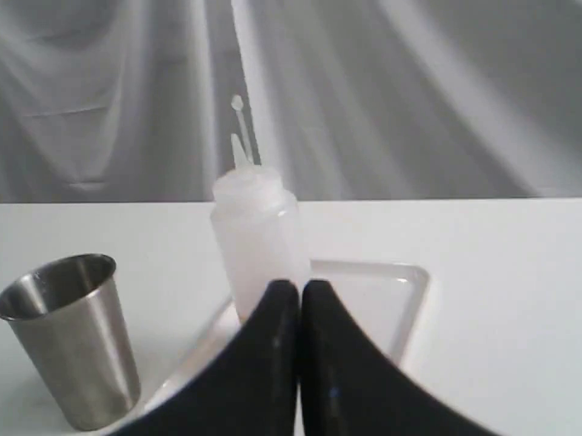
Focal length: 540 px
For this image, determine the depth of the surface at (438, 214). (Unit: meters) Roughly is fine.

0.73 m

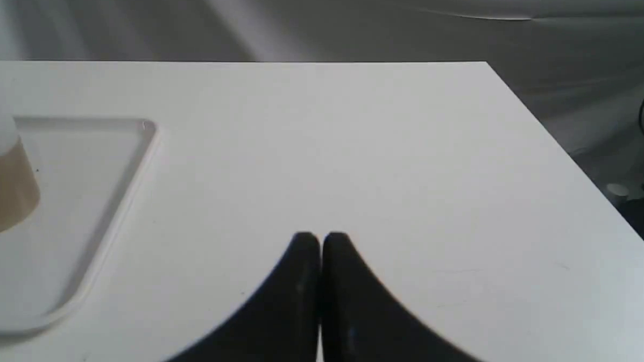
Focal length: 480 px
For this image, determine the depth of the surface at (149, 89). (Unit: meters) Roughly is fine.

0.59 m

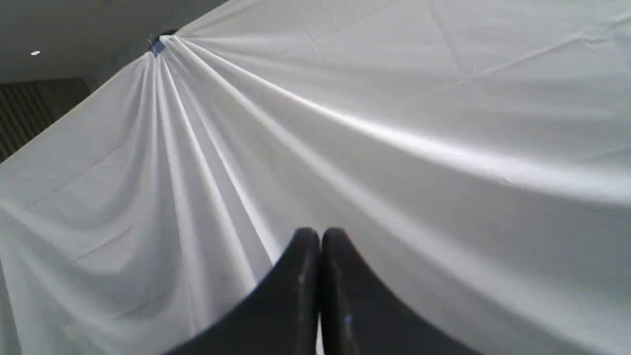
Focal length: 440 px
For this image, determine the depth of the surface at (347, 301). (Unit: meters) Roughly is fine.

0.08 m

